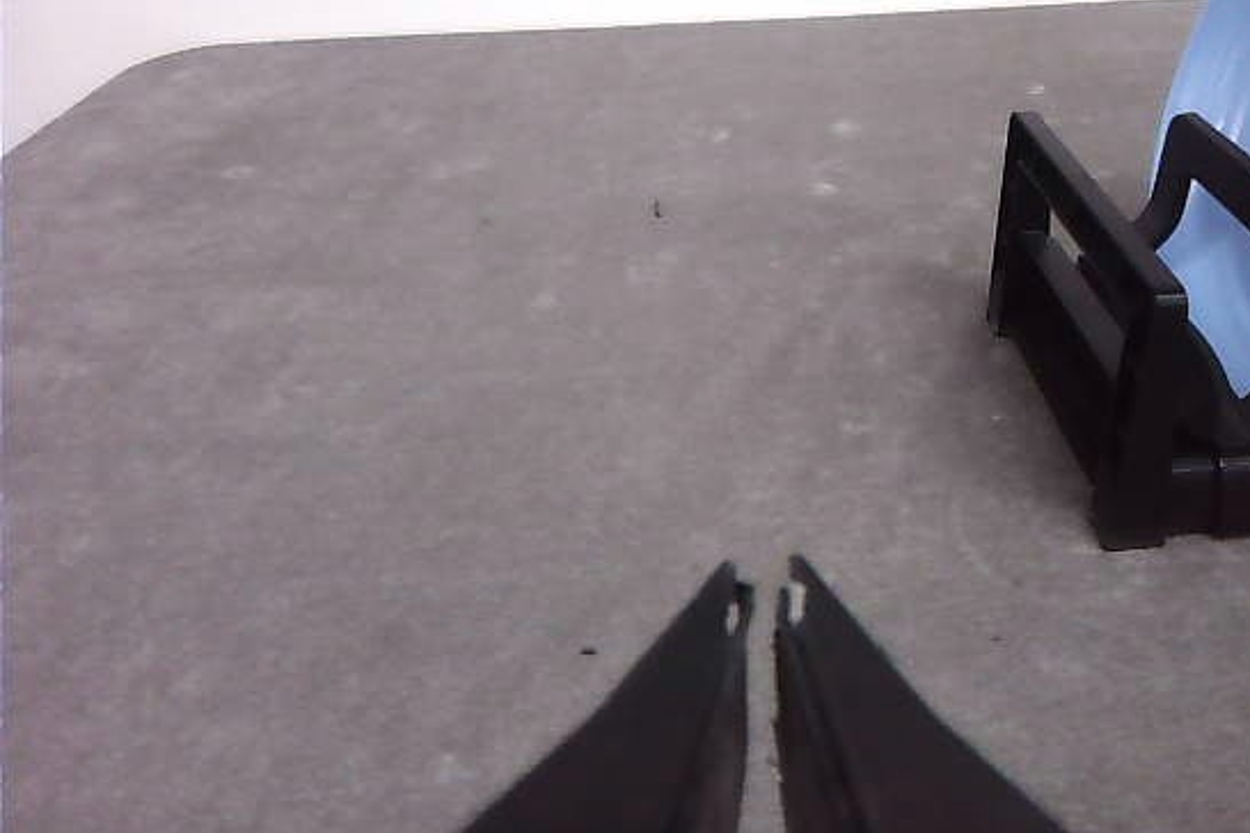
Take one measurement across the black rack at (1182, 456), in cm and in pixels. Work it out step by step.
Physical size: about 12.8 cm
Edge pixels: (1199, 118), (1241, 534)
Size in pixels = sqrt((1241 - 1199)^2 + (534 - 118)^2) = 418 px
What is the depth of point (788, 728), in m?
0.101
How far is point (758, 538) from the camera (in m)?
0.290
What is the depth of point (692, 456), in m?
0.322
